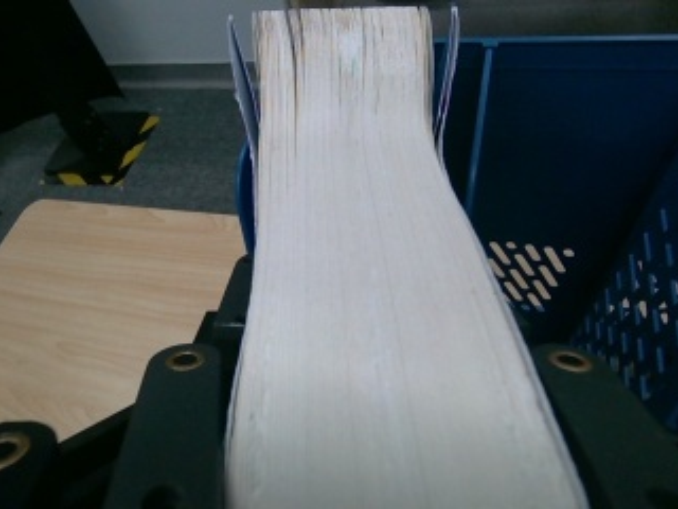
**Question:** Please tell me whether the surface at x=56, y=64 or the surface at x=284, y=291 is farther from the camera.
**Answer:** The surface at x=56, y=64 lies farther out.

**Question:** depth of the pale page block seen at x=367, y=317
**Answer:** Looks like 7.6 cm.

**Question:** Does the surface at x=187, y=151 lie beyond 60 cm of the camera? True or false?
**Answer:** True

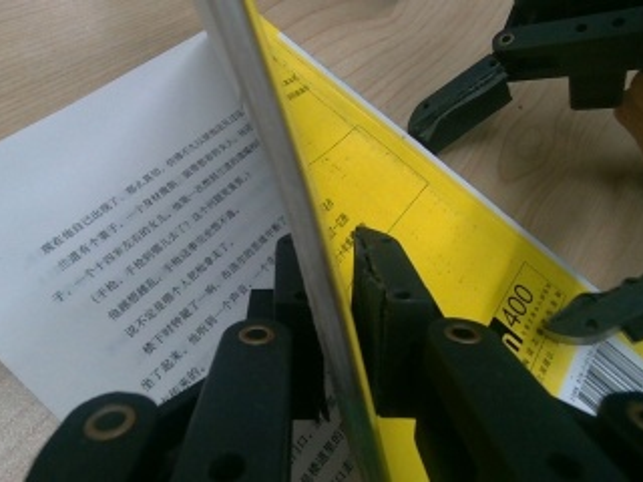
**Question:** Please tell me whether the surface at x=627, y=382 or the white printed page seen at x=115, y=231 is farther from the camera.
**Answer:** The surface at x=627, y=382 lies farther out.

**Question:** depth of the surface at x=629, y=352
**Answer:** Looks like 15.6 cm.

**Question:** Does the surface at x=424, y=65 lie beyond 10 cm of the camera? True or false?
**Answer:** True

